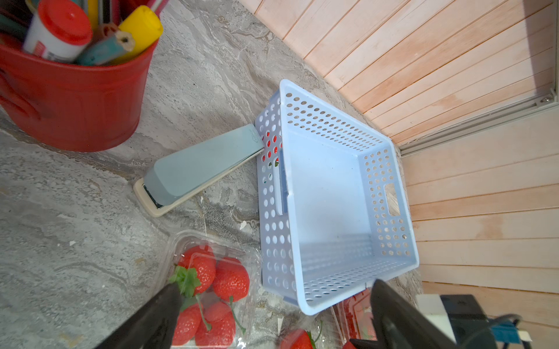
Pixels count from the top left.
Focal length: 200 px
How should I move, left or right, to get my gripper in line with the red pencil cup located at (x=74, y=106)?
The red pencil cup located at (x=74, y=106)? left.
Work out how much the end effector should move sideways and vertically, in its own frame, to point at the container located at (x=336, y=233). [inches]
The sideways and vertical offset from the gripper's axis to the container located at (x=336, y=233) is 4.6 inches to the right and 6.6 inches down.
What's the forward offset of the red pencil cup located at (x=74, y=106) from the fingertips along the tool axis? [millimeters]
About 63 millimeters, forward only.
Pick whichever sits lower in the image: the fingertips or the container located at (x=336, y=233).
The fingertips are lower in the image.
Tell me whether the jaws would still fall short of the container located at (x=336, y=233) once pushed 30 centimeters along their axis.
nope
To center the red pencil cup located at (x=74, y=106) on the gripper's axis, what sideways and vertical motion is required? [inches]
Move the gripper 4.8 inches to the left and 2.8 inches up.
